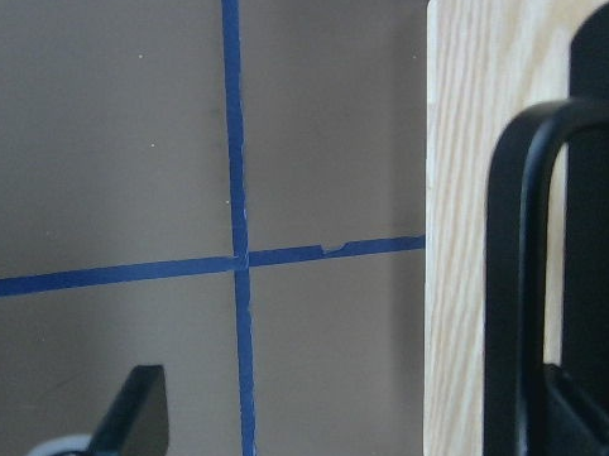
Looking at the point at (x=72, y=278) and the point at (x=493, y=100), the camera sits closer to the point at (x=493, y=100).
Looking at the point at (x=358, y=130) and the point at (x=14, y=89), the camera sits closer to the point at (x=14, y=89).
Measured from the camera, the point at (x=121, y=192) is 33.6 cm away.
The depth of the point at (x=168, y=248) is 35.0 cm.
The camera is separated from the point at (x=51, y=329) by 33.5 cm.
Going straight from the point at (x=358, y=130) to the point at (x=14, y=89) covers 19.9 cm.
